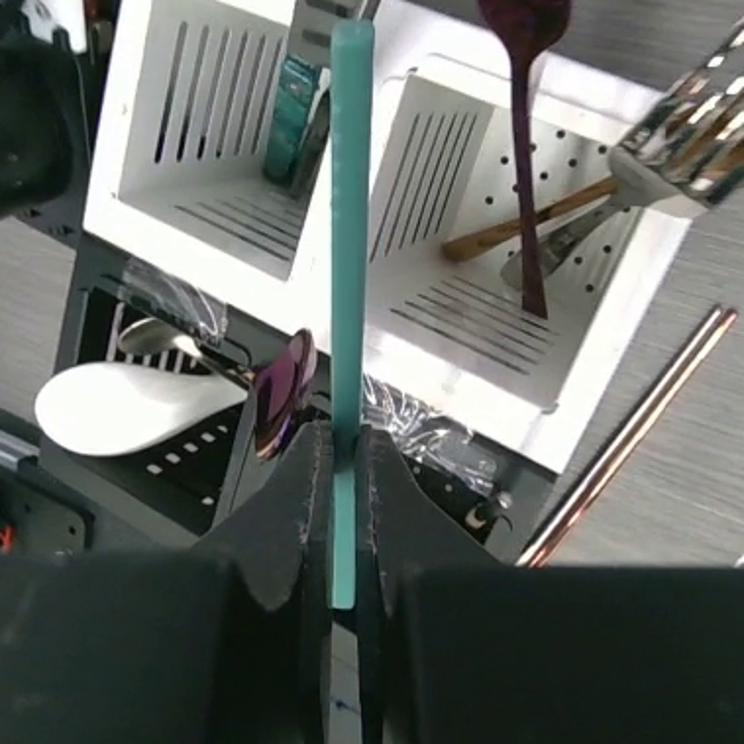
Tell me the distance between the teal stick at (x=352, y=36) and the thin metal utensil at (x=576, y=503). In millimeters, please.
319 millimeters
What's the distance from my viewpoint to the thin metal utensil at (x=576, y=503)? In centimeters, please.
35.9 centimeters
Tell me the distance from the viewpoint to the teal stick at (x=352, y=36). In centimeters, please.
7.4 centimeters
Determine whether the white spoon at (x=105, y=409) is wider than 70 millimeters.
No
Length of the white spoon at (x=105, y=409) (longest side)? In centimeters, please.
7.3 centimeters
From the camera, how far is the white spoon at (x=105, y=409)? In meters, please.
0.299 meters
